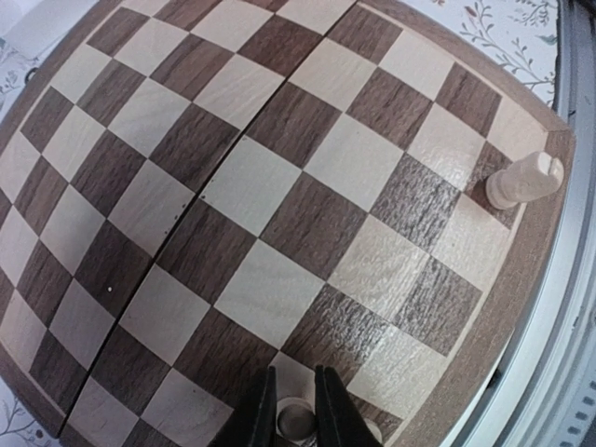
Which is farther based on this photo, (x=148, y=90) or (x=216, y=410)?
(x=148, y=90)

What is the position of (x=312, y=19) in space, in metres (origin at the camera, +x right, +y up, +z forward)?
(0.008, 0.096, 0.132)

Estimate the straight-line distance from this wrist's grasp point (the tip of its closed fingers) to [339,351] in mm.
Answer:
23

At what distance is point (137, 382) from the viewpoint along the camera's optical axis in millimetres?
106

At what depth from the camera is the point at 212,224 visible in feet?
0.38

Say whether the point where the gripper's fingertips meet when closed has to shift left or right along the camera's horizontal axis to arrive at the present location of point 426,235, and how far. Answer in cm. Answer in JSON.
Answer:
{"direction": "right", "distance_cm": 5.1}

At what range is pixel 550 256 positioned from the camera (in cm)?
14.0

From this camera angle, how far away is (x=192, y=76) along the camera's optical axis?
12.7 centimetres

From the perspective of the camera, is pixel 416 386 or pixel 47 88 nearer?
pixel 416 386

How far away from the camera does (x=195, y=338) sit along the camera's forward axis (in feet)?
0.36

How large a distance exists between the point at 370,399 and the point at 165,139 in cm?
13.3

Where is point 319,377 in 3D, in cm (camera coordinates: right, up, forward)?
(0.7, -4.7, 8.6)

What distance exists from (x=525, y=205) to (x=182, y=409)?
17.1 cm

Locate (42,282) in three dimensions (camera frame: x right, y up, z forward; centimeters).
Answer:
(-11.6, -2.9, 11.2)

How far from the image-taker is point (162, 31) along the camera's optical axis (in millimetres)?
132

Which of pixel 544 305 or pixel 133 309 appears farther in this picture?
pixel 544 305

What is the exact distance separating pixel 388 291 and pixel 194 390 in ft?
0.28

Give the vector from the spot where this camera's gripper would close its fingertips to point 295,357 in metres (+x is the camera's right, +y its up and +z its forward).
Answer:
(0.000, 0.001, 0.016)

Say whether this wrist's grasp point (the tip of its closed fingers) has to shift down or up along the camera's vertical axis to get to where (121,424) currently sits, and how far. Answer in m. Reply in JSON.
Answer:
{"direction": "down", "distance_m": 0.036}

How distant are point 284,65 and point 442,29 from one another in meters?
0.09

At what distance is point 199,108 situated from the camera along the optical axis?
0.408ft

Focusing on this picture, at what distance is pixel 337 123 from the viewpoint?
12.3 centimetres

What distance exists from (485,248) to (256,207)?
0.10 m

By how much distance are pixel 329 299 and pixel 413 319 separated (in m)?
0.03

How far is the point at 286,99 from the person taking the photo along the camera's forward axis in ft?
0.41
